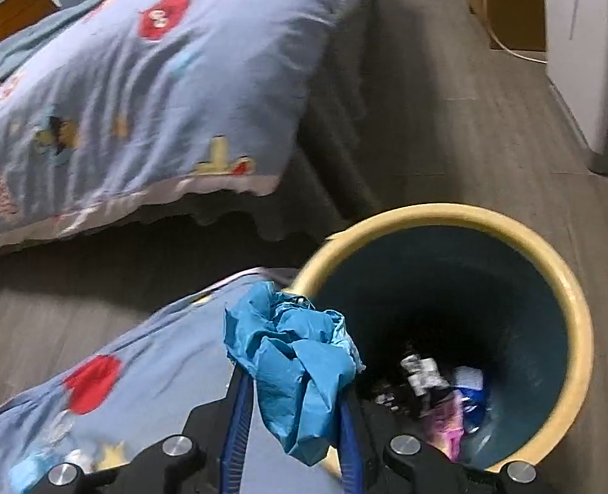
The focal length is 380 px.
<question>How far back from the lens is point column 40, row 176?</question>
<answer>~61.9 cm.</answer>
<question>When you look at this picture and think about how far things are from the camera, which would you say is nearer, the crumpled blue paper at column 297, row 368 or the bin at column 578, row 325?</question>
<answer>The crumpled blue paper.</answer>
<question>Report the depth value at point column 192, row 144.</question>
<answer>~36.9 cm.</answer>
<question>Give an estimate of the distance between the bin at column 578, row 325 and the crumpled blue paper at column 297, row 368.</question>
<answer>~25.2 cm.</answer>
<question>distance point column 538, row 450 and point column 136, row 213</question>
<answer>~68.7 cm.</answer>
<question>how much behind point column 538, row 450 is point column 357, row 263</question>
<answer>~17.2 cm.</answer>
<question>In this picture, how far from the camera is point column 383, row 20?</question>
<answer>~145.1 cm.</answer>
